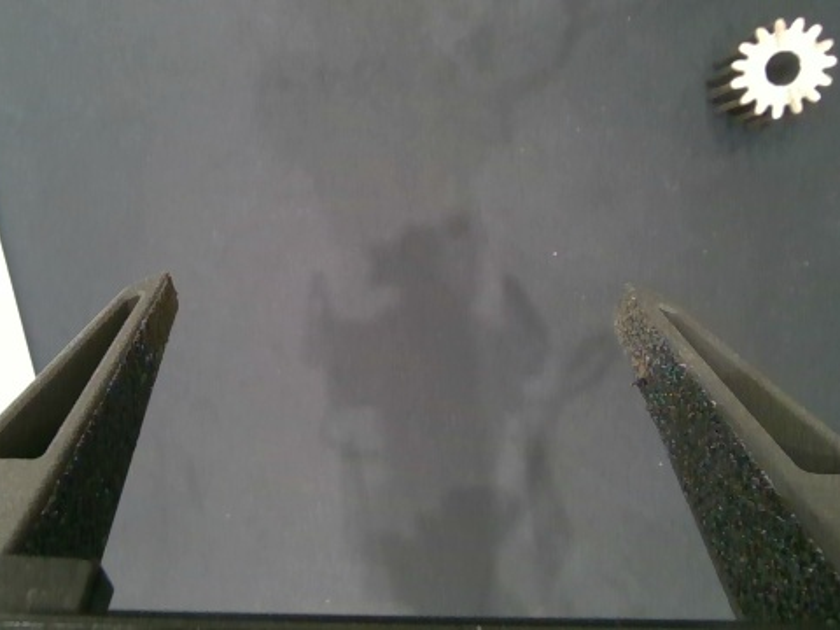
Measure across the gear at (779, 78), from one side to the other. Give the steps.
Actual span ≈ 3.8 cm
Edge pixels: (747, 43), (802, 104)
Span in pixels = sqrt((802 - 747)^2 + (104 - 43)^2) = 82 px
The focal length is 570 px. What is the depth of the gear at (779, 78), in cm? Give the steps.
Distance = focal length * actual span / span in pixels = 570 * 3.8 / 82 = 26.4 cm
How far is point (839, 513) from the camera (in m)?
0.071
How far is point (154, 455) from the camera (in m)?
0.361
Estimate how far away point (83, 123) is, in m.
0.329
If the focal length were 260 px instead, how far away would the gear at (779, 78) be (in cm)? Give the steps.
Distance = focal length * actual span / span in pixels = 260 * 3.8 / 82 = 12.0 cm
